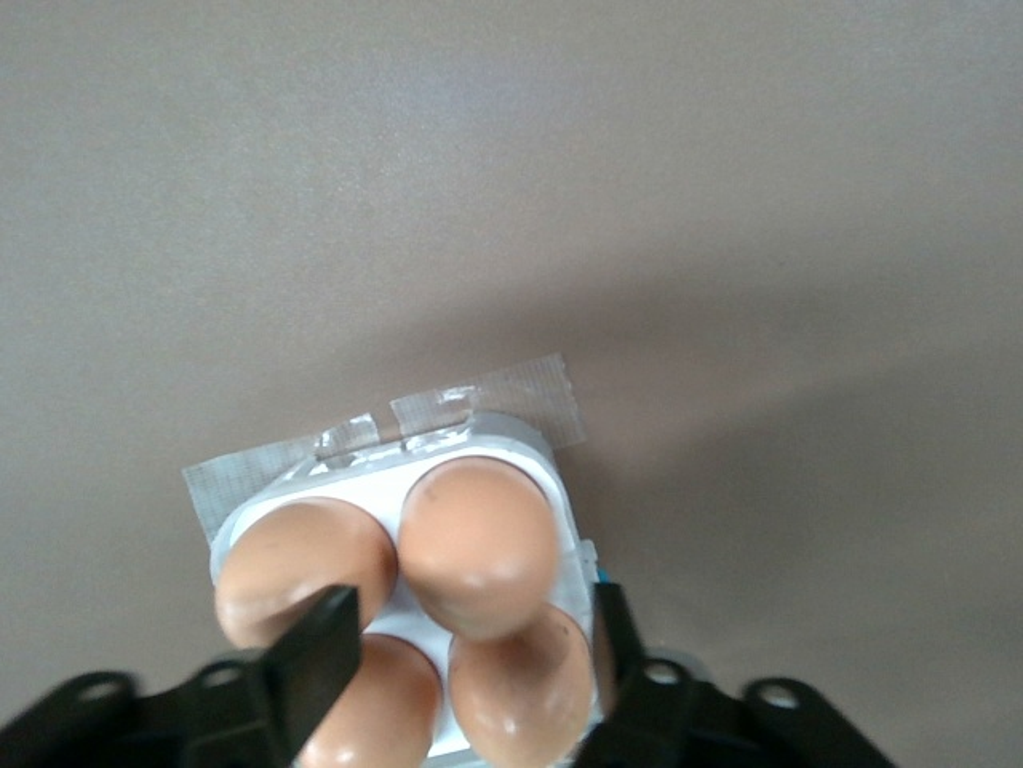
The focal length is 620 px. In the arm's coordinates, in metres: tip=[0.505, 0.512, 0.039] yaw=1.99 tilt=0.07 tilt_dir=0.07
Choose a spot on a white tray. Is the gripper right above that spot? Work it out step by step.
White tray: pixel (544, 455)
Going straight down, the gripper lands at: (474, 611)
Offset right in the picture ≈ 0.020 m
Offset up in the picture ≈ 0.035 m
Picture right, in the arm's axes = (cos(yaw), sin(yaw)) = (cos(1.99), sin(1.99)) = (-0.407, 0.913)
Picture up, in the arm's axes = (-sin(yaw), cos(yaw)) = (-0.913, -0.407)
Move = offset right × picture right + offset up × picture up = 0.020 × (-0.407, 0.913) + 0.035 × (-0.913, -0.407) = (-0.040, 0.004) m
New position = tip + move = (0.505, 0.512) + (-0.040, 0.004) = (0.465, 0.516) m
Length of the move = √((-0.040)² + 0.004²) = 0.040 m
Lined up (within 0.02 m)? 0.040 ≥ 0.02, so no
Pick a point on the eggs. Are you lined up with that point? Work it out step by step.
Eggs: pixel (480, 541)
Going straight down, the gripper lands at: (474, 611)
Offset right in the picture ≈ 0.003 m
Offset up in the picture ≈ 0.022 m
Picture right, in the arm's axes = (cos(yaw), sin(yaw)) = (cos(1.99), sin(1.99)) = (-0.407, 0.913)
Picture up, in the arm's axes = (-sin(yaw), cos(yaw)) = (-0.913, -0.407)
Move = offset right × picture right + offset up × picture up = 0.003 × (-0.407, 0.913) + 0.022 × (-0.913, -0.407) = (-0.021, -0.006) m
New position = tip + move = (0.505, 0.512) + (-0.021, -0.006) = (0.484, 0.506) m
Length of the move = √((-0.021)² + (-0.006)²) = 0.022 m
Lined up (within 0.02 m)? 0.022 ≥ 0.02, so no
